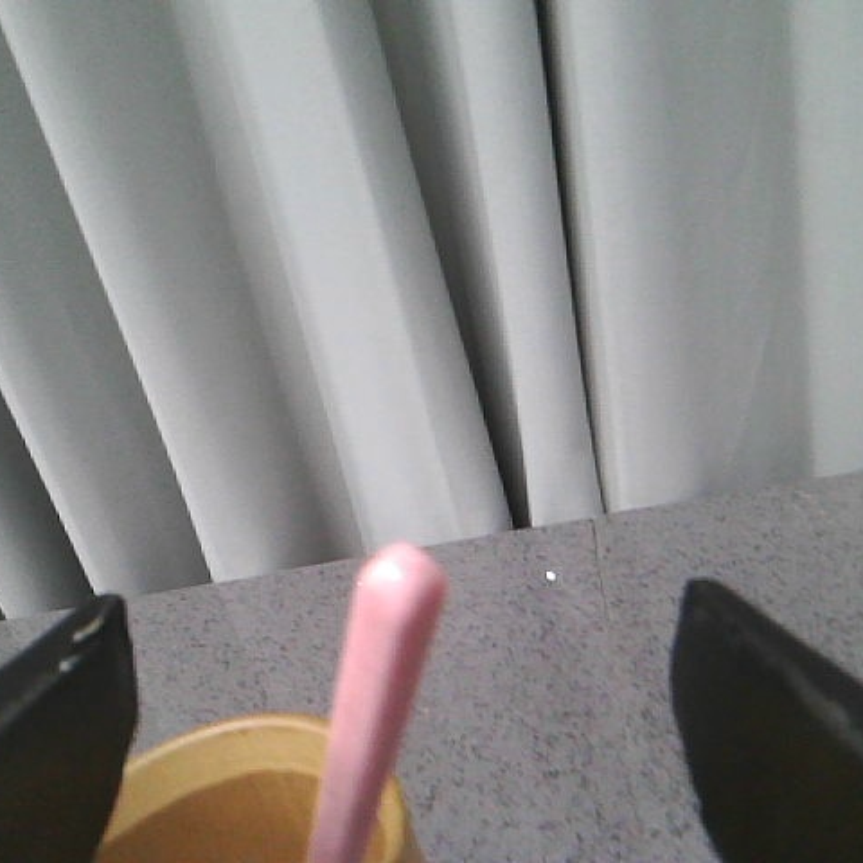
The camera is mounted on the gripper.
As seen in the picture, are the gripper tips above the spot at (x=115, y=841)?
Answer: Yes
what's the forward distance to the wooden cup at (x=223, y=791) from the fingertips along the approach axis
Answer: 6 centimeters
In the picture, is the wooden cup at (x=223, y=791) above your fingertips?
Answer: No
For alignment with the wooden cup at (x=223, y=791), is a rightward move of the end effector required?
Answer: No
